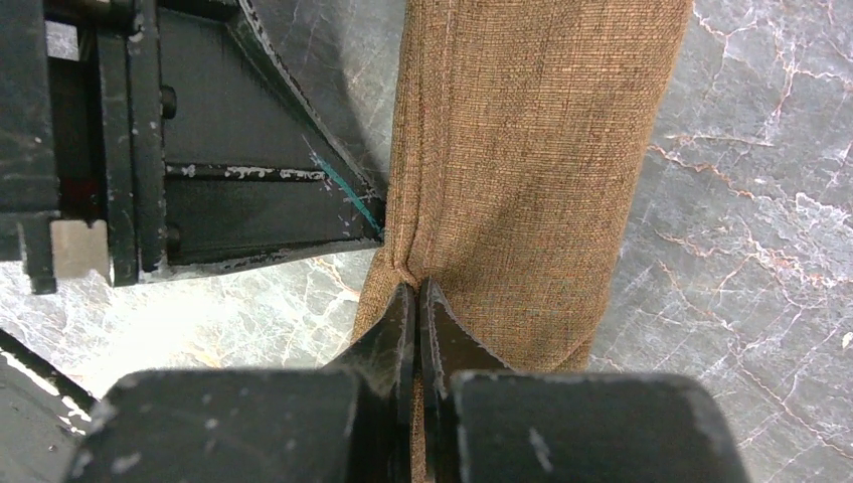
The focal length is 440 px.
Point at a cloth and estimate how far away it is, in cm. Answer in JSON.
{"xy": [534, 75], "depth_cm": 13.0}
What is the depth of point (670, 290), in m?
0.161
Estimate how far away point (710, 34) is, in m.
0.143
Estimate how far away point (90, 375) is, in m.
0.180
